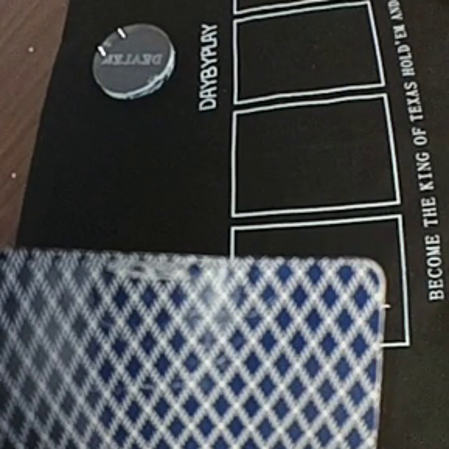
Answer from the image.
Which way should the camera pan to bring the dealer disc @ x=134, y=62 to the centre of the view, left or right?
Answer: Left.
Would the dealer disc be in the half of this photo touching the neighbouring image if the neighbour went on the right?
Answer: No.
